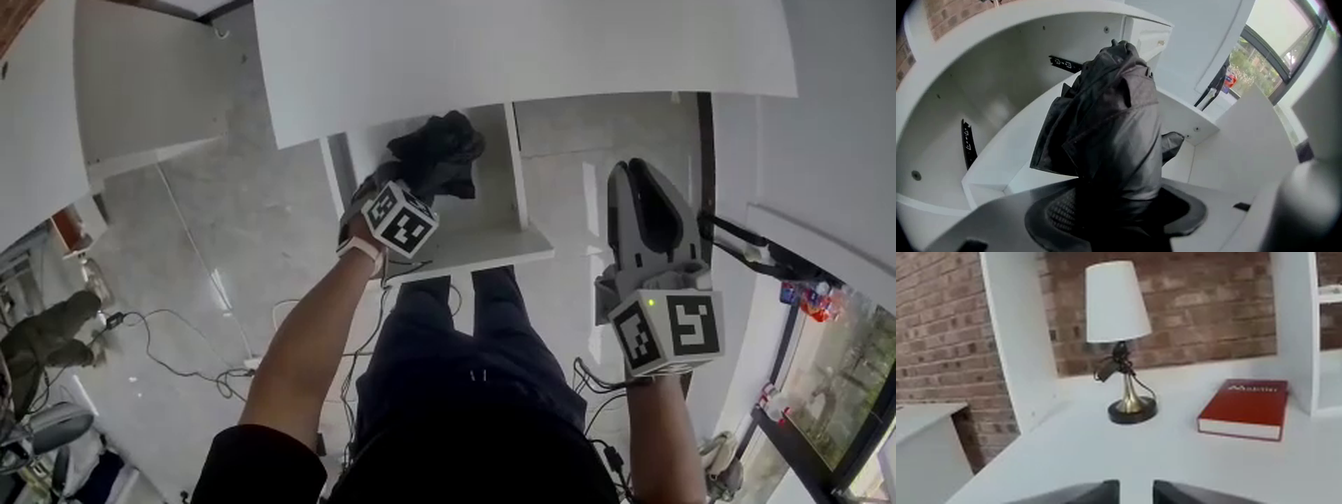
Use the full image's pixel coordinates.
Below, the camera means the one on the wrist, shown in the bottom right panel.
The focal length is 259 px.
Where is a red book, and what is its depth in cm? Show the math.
Location: (1245, 407)
Edge pixels: (1207, 403), (1283, 411)
Size in the image = √((1283 − 1207)² + (411 − 403)²) = 76 px
Real size ≈ 16.6 cm
Distance = focal length × real size / size in the image = 259 × 16.6 / 76 = 56.6 cm
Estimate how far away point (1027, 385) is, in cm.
66.6
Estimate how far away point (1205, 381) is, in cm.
75.3
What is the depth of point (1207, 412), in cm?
54.9
